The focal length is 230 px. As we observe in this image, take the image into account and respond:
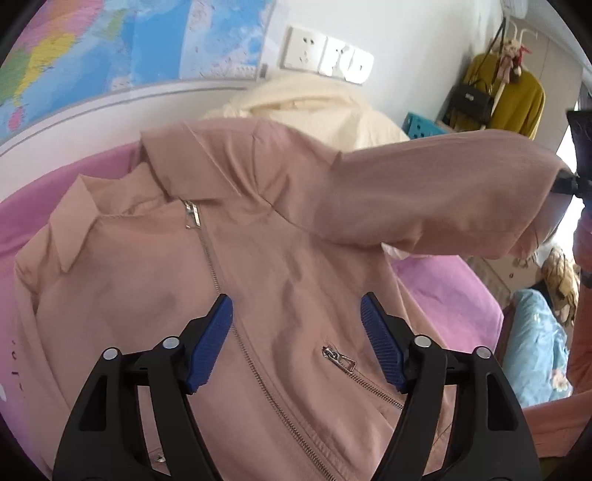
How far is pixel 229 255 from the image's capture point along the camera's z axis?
0.724ft

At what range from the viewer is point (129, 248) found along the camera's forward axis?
19.7 cm

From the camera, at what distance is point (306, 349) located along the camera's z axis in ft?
0.597

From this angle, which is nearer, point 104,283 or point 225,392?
point 225,392

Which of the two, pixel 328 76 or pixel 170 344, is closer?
pixel 170 344

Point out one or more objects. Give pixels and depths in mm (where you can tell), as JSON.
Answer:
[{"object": "wall map", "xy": [110, 44]}, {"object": "pink jacket", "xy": [229, 259], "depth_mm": 219}, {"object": "purple bedspread", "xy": [444, 289], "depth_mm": 306}]

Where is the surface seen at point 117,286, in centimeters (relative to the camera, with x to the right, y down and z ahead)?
(-17.8, 4.7, 17.3)

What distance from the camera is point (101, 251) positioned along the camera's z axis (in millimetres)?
185

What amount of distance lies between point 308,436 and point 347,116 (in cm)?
42.3

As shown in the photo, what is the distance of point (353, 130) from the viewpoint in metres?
0.342

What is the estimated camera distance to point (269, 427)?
0.418 feet

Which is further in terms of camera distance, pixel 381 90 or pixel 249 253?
pixel 381 90

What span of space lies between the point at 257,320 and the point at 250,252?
7.2 centimetres

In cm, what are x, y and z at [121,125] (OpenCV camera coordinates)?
(-24.9, -16.1, 22.3)

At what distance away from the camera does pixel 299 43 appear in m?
0.261

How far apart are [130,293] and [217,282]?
9.1 cm

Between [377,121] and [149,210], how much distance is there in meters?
0.411

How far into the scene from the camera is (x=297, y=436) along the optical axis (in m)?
0.126
